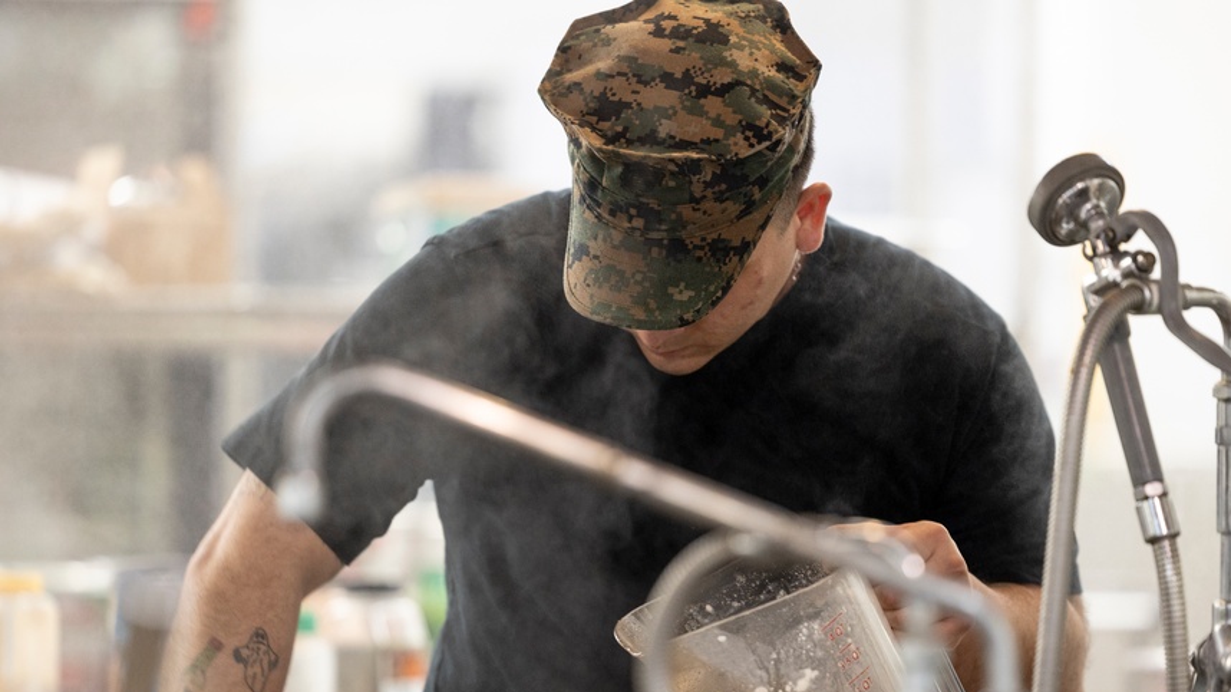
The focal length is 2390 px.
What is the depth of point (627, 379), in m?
1.908
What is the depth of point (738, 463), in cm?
189.2
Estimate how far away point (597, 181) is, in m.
1.625
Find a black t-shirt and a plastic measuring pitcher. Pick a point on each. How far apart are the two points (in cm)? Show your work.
Black t-shirt: pixel (735, 422), depth ~ 189.9 cm
Plastic measuring pitcher: pixel (781, 661), depth ~ 146.4 cm
Gap in the image plane ~ 15.8 cm
Depth gap = 189.9 - 146.4 = 43.5 cm
Straight-line distance = sqrt(gap in the image plane**2 + depth gap**2) = sqrt(15.8**2 + 43.5**2) = 46.3 cm
